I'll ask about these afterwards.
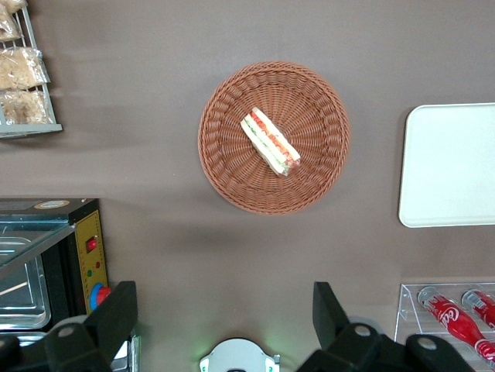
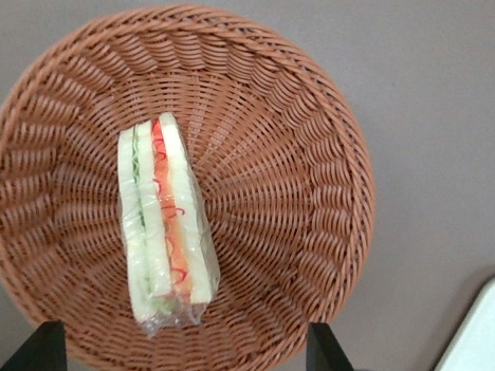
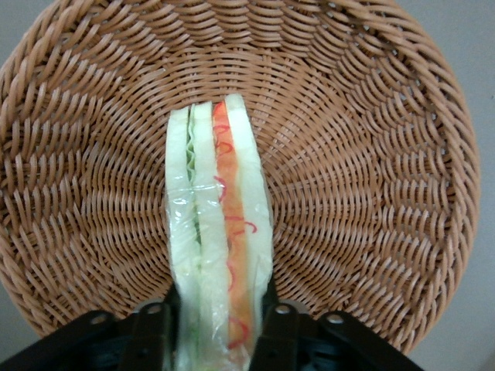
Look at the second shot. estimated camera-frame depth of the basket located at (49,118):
304 mm.
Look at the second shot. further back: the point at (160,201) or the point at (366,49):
The point at (366,49).
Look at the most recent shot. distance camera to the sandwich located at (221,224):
141 mm.
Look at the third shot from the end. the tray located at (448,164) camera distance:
641 mm.
